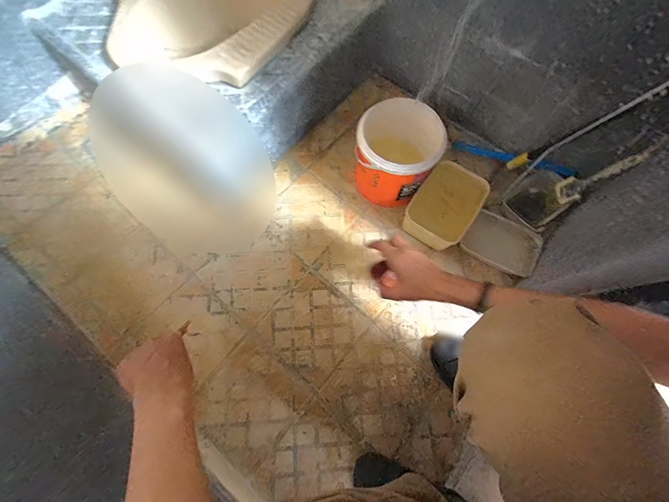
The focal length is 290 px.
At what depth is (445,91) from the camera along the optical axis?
0.798 metres

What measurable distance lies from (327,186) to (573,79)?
55.9cm

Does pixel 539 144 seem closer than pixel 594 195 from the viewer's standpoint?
No

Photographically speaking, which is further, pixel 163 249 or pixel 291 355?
pixel 163 249

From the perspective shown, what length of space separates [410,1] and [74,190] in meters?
0.975

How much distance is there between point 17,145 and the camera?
0.784m

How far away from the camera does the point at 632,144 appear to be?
0.588 m

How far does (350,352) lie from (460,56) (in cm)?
76.0

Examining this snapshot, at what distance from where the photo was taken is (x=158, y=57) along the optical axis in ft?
2.231

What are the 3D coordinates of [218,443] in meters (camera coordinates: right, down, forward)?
(-0.234, 0.388, 0.581)

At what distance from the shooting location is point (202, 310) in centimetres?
67.2

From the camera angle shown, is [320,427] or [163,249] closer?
[320,427]

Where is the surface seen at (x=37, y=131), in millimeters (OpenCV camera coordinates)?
(-810, -326, 789)

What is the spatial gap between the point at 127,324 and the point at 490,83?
40.22 inches

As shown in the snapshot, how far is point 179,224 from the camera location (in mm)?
752

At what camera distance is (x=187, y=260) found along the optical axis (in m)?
0.721

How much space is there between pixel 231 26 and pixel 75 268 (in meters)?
0.764

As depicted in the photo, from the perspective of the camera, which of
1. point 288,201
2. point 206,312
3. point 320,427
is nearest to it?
point 320,427

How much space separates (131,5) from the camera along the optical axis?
629mm

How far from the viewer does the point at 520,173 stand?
29.31 inches

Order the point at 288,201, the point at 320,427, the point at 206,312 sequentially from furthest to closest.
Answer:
the point at 288,201 → the point at 206,312 → the point at 320,427

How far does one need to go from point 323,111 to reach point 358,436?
0.803 m

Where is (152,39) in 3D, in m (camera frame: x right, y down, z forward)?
(-0.420, -0.487, 0.666)
